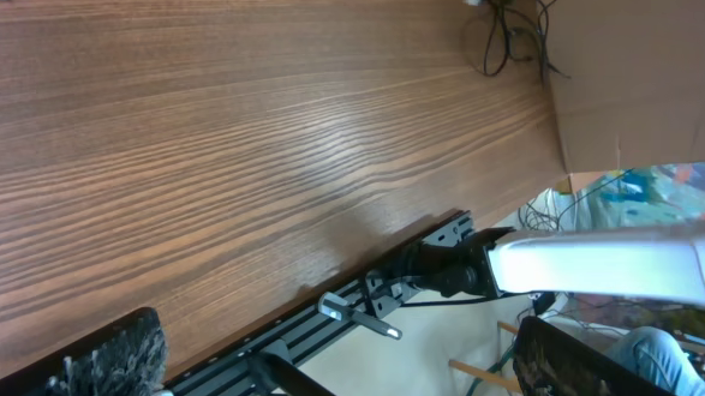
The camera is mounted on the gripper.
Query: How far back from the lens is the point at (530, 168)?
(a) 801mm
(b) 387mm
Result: a
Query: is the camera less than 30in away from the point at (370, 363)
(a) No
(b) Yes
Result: a
